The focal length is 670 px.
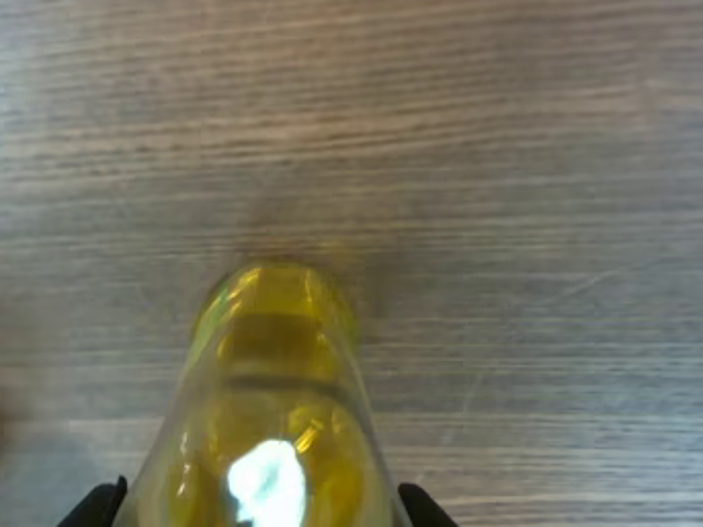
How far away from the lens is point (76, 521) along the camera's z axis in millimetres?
74

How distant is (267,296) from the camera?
19.6 cm

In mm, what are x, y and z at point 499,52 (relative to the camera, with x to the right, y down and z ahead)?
(40, -58, 191)

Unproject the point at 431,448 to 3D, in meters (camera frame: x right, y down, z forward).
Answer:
(0.026, 0.061, 0.224)

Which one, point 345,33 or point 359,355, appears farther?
point 359,355

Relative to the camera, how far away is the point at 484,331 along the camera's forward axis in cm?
21.3

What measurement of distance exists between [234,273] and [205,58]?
0.064 meters

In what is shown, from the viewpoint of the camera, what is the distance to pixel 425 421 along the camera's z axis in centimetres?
22.1

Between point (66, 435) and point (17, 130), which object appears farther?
point (66, 435)

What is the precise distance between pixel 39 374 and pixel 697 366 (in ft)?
0.689

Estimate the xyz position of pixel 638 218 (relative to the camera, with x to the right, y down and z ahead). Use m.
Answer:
(0.082, -0.013, 0.206)

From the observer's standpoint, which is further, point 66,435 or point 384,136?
point 66,435

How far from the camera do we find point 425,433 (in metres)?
0.222

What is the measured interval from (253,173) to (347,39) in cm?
4.6

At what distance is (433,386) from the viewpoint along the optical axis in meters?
0.218

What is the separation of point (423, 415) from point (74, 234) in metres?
0.125

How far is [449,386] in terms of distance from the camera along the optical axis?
0.716ft

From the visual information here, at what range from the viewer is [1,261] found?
7.78 inches

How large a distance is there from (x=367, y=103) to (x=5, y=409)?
0.156m

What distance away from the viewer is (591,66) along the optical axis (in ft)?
0.635

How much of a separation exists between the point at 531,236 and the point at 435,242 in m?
0.028
